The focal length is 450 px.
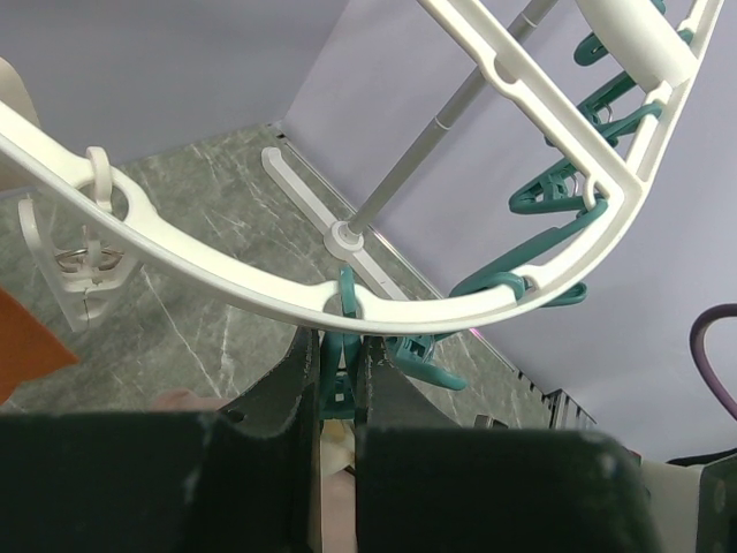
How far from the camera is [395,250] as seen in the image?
0.783m

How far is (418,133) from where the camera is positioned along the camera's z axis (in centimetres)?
72.2

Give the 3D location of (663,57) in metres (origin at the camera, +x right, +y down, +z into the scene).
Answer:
(0.132, -0.099, 0.198)

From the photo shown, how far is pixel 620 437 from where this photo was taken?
31.92 inches

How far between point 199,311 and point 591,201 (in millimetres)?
432

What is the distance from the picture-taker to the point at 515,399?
2.430ft

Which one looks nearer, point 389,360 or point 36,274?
point 389,360

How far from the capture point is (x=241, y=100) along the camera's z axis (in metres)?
0.664

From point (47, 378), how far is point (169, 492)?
44.6 centimetres

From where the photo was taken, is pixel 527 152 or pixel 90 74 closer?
pixel 90 74

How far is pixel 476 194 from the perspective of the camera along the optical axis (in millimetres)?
726

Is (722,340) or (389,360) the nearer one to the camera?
(389,360)

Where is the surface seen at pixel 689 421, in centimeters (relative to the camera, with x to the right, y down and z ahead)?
(53.3, 23.4, 73.6)

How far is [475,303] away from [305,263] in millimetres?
523

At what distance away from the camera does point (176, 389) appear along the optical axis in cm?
42.2

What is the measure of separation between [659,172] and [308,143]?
55.8 cm

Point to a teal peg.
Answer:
(337, 376)

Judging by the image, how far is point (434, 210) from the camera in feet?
2.533
